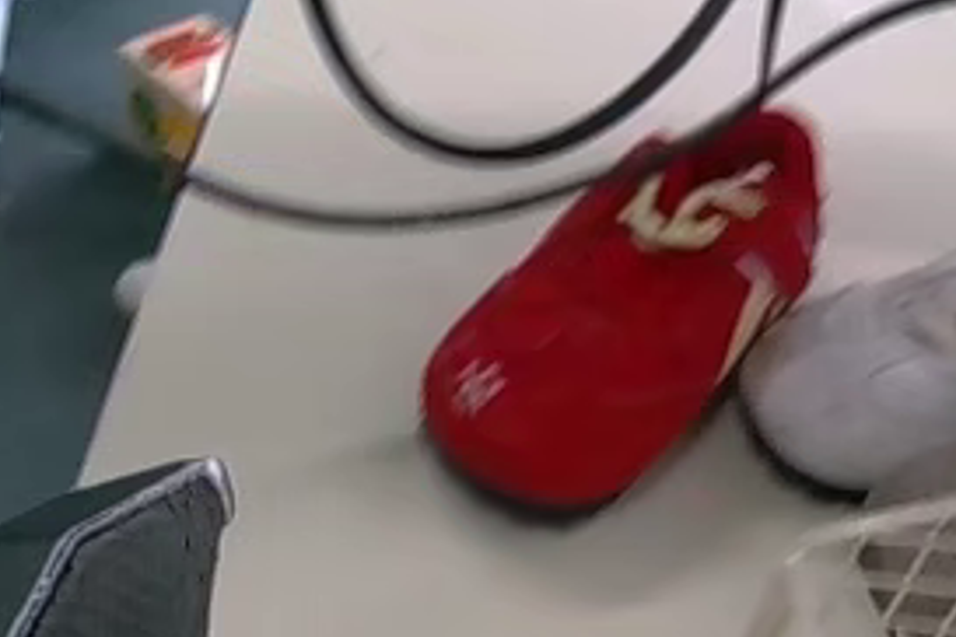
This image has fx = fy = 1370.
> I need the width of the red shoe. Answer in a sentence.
The real-world width of the red shoe is close to 6.7cm.
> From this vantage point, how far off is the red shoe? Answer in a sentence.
The z-distance from the camera to the red shoe is 37.3cm.
